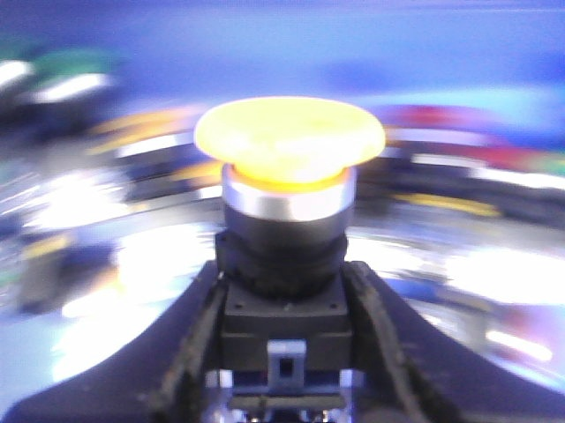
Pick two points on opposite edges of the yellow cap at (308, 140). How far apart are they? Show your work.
True size ≈ 4.4 cm
Edges: (195, 140), (384, 140)
Size in pixels = 384 - 195 = 189 px
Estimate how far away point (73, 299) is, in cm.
21.7
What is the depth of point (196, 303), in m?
0.092
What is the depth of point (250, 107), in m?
0.109
